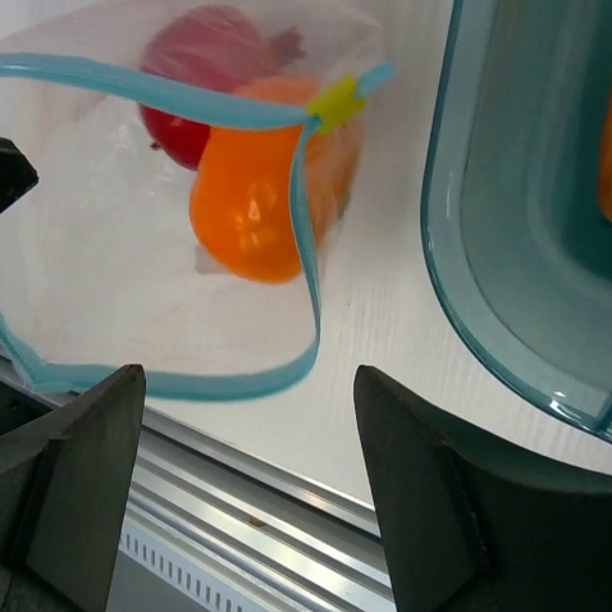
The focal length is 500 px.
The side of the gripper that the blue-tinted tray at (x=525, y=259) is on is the right.
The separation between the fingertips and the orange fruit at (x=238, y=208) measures 8.3 cm.
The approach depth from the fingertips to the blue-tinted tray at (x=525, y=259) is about 9.0 cm.
